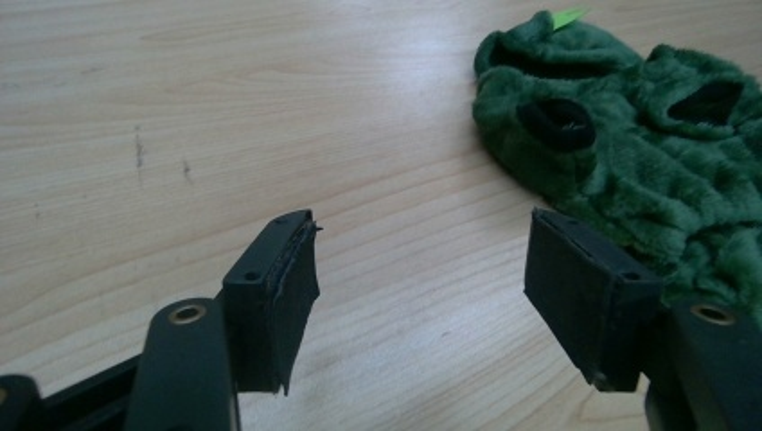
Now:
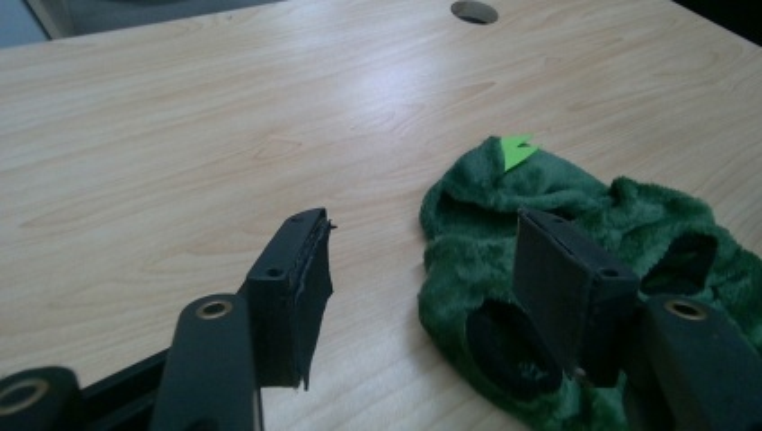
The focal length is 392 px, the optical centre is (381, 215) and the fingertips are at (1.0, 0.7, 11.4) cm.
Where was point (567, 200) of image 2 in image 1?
[608, 55]
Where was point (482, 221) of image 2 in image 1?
[528, 73]
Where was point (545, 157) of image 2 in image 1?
[591, 26]
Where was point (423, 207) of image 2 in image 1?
[477, 53]
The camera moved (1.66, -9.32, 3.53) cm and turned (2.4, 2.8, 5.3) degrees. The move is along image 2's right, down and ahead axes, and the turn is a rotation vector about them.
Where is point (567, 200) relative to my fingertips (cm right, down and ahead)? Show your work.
Match in image 1: (608, 55)
Lens distortion: small
With the camera's turn undone = (608, 55) rotated by (-2.4, -2.8, -5.3) degrees = (565, 59)
Shift in y = 59 − 200 = -141 px
Pixels from centre = 59 − 215 = -156 px
Depth = (focal length × move down − pixels from centre × move ahead) / shift = (392 × (-9.32) − (-156) × 3.53) / (-141) = (-3653.44 − (-550.68)) / (-141) = -3102.76 / (-141) = 22.0 cm
Right of the camera = (x − centre x) × depth / focal length = (567 − 381) × 22.0 / 392 = 10.4 cm
Down from the camera = (y − centre y) × depth / focal length = (200 − 215) × 22.0 / 392 = -0.8 cm
From the fingertips = (right, down, depth) − fingertips = (10.4, -0.8, 22.0) − (1.0, 0.7, 11.4) = (9.4, -1.5, 10.6) cm
Between the fingers? no
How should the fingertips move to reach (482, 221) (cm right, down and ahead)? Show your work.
Match in image 1: (528, 73)
Lens distortion: small
With the camera's turn undone = (528, 73) rotated by (-2.4, -2.8, -5.3) degrees = (492, 82)
Shift in y = 82 − 221 = -139 px
Pixels from centre = 82 − 215 = -133 px
Depth = (focal length × move down − pixels from centre × move ahead) / shift = (392 × (-9.32) − (-133) × 3.53) / (-139) = (-3653.44 − (-469.49)) / (-139) = -3183.95 / (-139) = 22.9 cm
Right of the camera = (x − centre x) × depth / focal length = (482 − 381) × 22.9 / 392 = 5.9 cm
Down from the camera = (y − centre y) × depth / focal length = (221 − 215) × 22.9 / 392 = 0.4 cm
From the fingertips = (right, down, depth) − fingertips = (5.9, 0.4, 22.9) − (1.0, 0.7, 11.4) = (4.9, -0.3, 11.5) cm
Between the fingers? no
